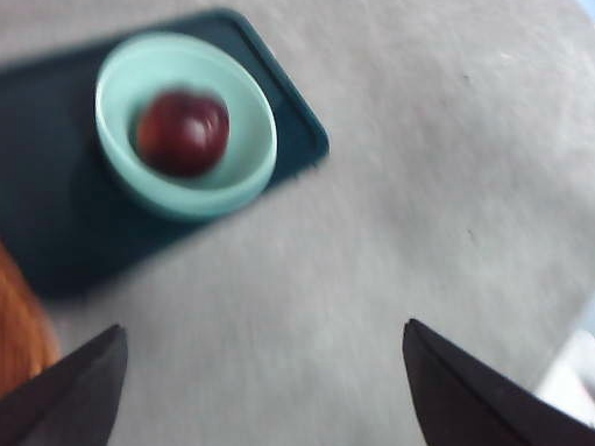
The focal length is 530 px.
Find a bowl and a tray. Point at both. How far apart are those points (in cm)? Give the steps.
Bowl: at (150, 64), depth ≈ 37.0 cm
Tray: at (14, 127), depth ≈ 35.3 cm
Difference across the image ≈ 9.8 cm
Depth difference = 37.0 - 35.3 = 1.7 cm
Distance = sqrt(difference across the image^2 + depth difference^2) = sqrt(9.8^2 + 1.7^2) = 9.9 cm
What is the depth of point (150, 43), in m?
0.357
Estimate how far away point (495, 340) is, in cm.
45.7
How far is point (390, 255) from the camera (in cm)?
44.7
